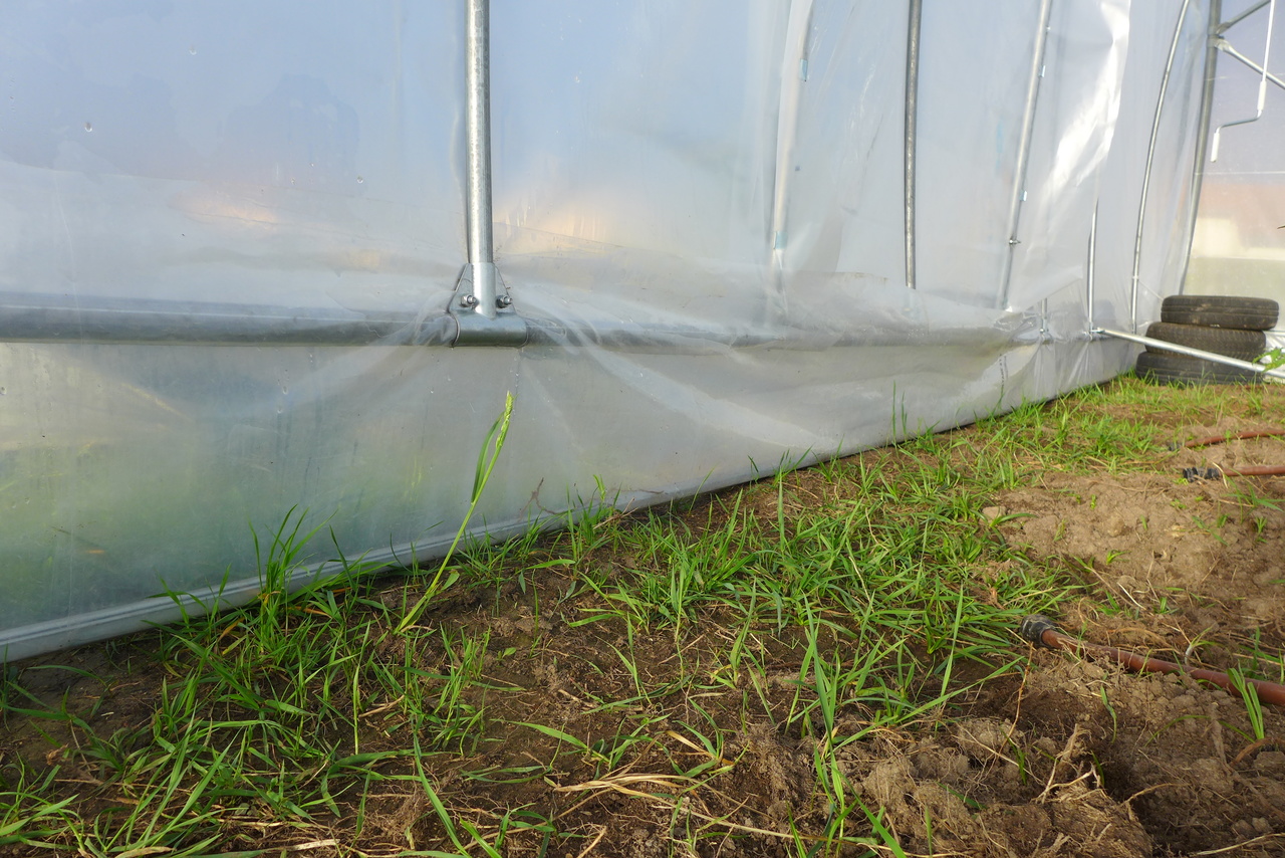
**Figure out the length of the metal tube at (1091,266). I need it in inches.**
Roughly 22.8 in at its longest.

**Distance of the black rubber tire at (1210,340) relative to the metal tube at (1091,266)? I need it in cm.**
Straight line: 95.3 cm.

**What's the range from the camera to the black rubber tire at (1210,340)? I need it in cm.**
I'd estimate 436.3 cm.

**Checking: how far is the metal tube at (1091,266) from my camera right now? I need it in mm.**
It's roughly 3928 mm from the lens.

